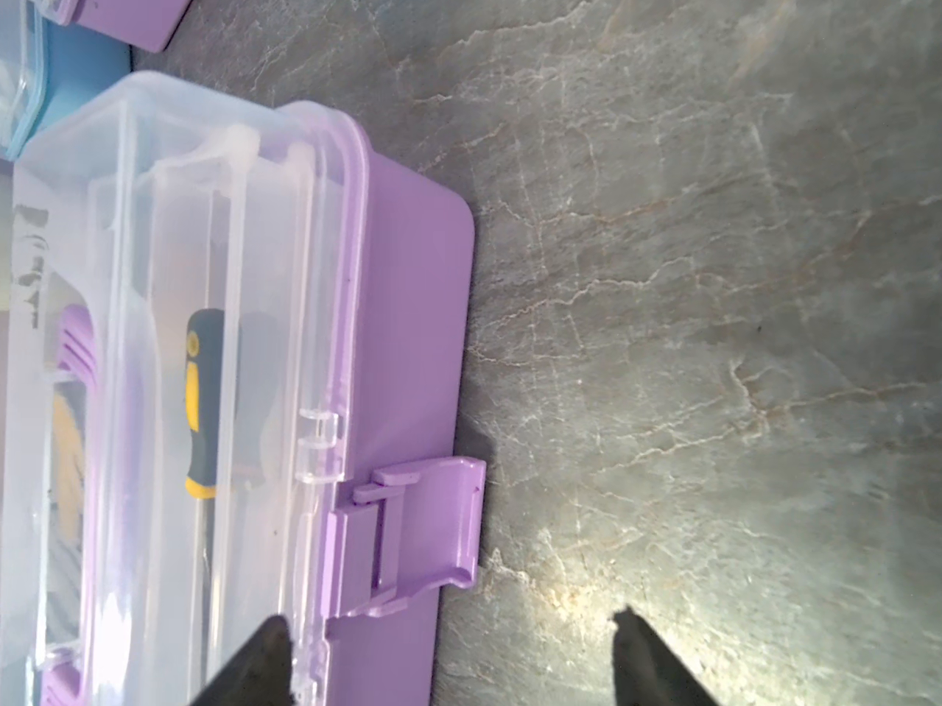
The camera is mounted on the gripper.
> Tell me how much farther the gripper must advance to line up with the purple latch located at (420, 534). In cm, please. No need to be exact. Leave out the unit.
7
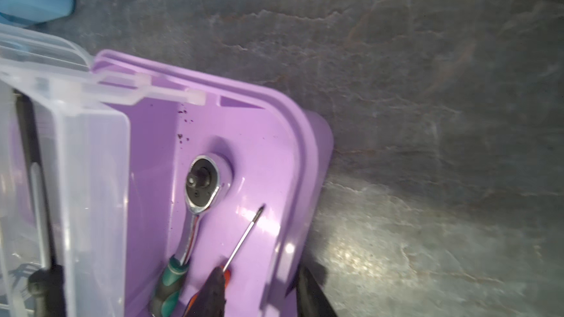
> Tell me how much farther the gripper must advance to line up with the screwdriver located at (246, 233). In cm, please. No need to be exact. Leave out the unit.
6
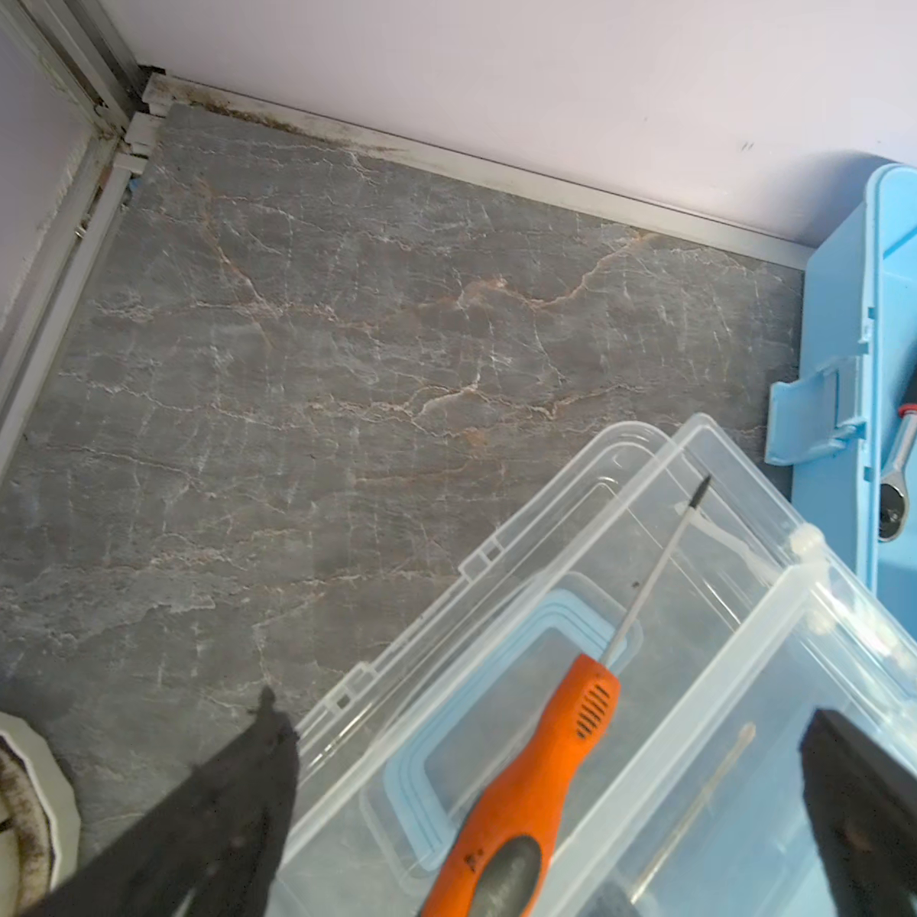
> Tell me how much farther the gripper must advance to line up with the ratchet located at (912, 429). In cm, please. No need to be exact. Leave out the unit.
23
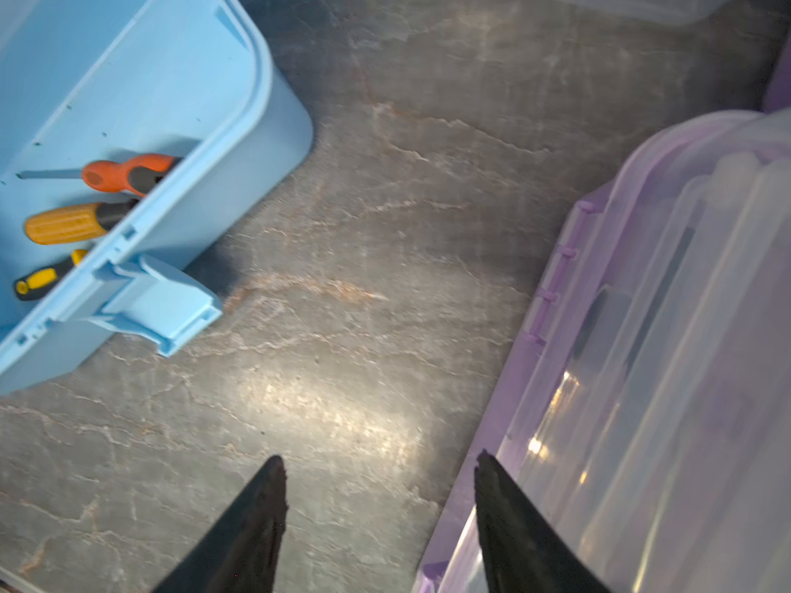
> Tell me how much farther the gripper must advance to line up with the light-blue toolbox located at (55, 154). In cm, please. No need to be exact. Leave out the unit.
18
